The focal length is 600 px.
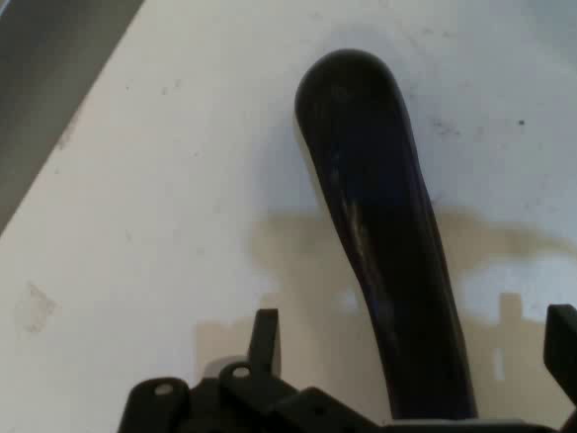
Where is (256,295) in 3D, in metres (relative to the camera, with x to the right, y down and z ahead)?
(-0.014, 0.034, 0.261)

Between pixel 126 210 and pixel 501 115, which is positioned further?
pixel 126 210

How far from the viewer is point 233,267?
0.265 metres

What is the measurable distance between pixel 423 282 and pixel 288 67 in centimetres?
11.7

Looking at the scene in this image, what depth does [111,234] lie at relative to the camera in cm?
28.4

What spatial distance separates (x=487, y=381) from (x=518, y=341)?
0.019 m

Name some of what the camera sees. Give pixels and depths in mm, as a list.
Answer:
- eggplant [378, 211]: 211 mm

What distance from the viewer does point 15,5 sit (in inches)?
12.63

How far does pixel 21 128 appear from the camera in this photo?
0.311 meters

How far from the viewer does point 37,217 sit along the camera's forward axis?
296 mm

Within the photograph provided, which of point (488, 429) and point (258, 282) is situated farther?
point (258, 282)

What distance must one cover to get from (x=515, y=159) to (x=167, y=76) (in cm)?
16.0

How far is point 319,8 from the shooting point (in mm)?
266

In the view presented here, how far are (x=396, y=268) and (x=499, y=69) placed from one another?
0.096 metres

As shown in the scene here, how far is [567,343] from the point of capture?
0.507 feet

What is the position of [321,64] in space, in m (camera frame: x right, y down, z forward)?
(0.013, -0.058, 0.230)

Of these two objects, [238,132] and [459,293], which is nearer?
[459,293]

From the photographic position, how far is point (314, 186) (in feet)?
0.848
